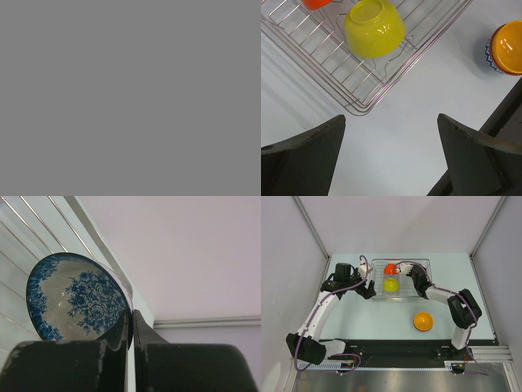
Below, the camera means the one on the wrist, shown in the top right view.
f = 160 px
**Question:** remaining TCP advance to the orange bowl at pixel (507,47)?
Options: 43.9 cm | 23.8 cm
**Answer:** 23.8 cm

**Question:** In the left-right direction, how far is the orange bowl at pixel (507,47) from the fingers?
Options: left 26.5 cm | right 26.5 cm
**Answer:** right 26.5 cm

